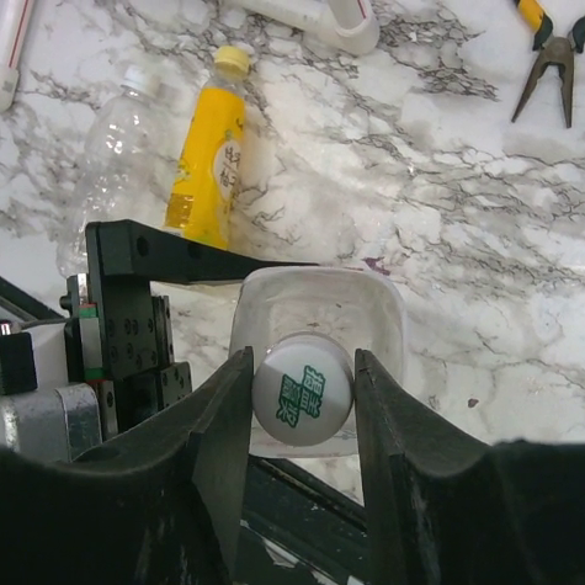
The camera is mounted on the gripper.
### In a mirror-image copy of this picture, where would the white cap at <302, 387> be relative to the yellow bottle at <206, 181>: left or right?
left

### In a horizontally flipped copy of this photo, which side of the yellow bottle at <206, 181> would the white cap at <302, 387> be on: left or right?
left

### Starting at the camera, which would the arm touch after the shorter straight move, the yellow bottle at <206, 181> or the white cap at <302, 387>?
the white cap

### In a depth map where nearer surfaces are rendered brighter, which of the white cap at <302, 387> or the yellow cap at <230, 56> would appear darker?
the yellow cap

